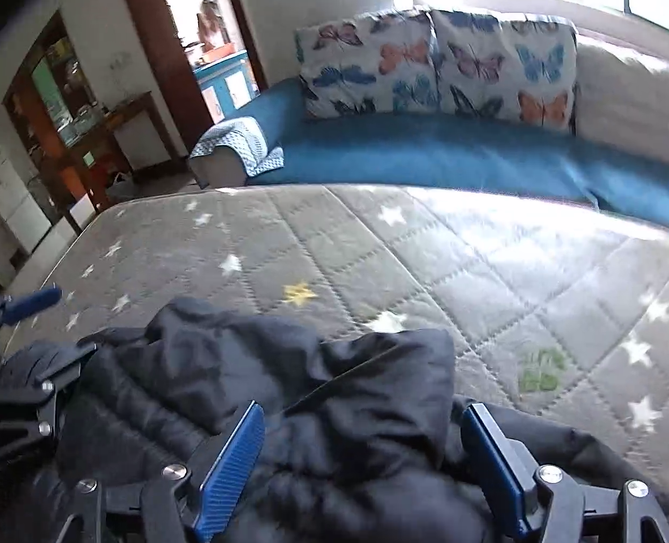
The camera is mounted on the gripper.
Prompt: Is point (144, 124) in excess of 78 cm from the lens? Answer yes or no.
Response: Yes.

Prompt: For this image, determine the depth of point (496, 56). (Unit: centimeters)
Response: 94.9 cm.

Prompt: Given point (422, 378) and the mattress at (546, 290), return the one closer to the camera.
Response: Point (422, 378).

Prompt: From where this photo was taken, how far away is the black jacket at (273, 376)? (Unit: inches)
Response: 6.6 in.

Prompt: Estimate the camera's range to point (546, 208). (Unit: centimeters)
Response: 22.3 cm.

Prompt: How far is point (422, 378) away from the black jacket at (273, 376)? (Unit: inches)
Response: 3.1 in.

